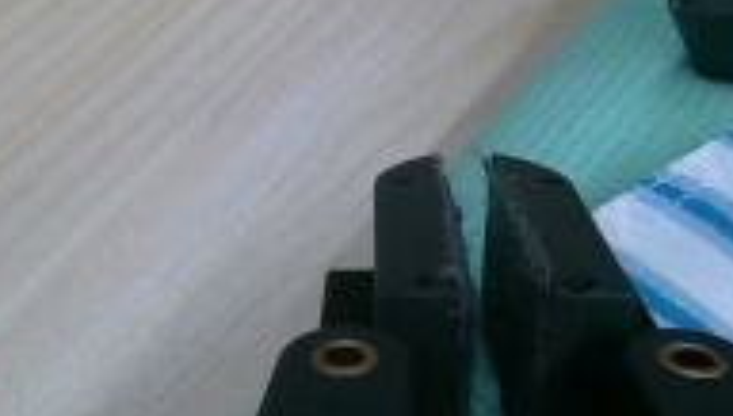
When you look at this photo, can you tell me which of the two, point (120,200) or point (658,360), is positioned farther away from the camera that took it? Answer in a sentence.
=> Point (120,200) sits farther back.
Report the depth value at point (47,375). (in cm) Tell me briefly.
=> Estimated at 14.0 cm.
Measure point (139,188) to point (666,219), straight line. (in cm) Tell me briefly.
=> Best guess: 9.5 cm.
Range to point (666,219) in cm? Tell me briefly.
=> Depth: 11.0 cm.
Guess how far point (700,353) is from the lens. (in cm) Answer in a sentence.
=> Its depth is about 6.9 cm.
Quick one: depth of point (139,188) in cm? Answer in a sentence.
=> It's 15.6 cm away.
